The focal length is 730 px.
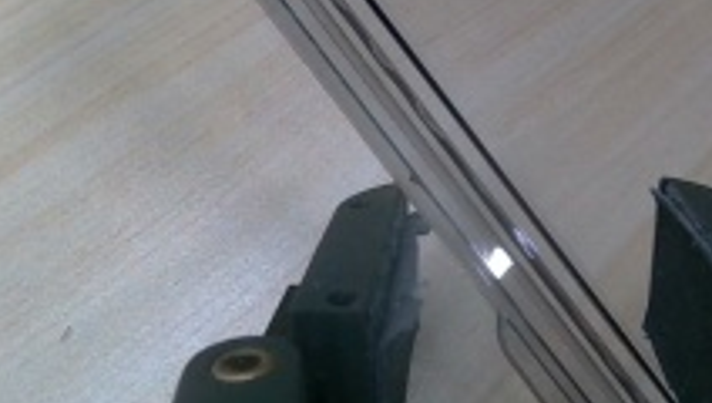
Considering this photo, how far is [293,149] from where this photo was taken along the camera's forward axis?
0.140 metres

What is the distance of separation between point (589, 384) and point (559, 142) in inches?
1.99

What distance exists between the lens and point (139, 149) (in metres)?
0.138

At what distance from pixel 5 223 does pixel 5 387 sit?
2.8 centimetres

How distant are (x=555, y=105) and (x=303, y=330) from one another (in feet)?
0.309

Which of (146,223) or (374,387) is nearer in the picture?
(374,387)

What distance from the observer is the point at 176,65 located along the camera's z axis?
0.146 meters

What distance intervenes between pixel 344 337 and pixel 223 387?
0.039ft

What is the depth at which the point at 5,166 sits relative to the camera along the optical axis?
0.135m

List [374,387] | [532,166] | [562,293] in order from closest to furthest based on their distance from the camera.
[374,387] < [562,293] < [532,166]

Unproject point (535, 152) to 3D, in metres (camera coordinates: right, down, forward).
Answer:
(0.036, -0.010, 0.143)

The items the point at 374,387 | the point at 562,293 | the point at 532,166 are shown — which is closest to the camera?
the point at 374,387

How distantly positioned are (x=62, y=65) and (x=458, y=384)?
3.67 inches

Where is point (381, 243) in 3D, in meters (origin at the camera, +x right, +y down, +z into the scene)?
(0.003, 0.005, 0.085)

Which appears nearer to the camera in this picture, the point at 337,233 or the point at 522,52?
the point at 337,233

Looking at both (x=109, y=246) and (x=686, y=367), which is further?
(x=109, y=246)

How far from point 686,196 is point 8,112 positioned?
0.116 metres

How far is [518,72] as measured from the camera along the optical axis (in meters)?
0.151

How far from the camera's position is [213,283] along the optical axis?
129 mm

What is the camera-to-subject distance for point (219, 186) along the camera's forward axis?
0.136 m

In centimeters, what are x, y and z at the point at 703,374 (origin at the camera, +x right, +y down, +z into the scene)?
(4.0, 2.0, 7.9)

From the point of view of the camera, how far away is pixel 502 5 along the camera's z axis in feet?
0.516

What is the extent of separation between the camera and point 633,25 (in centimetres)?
15.8
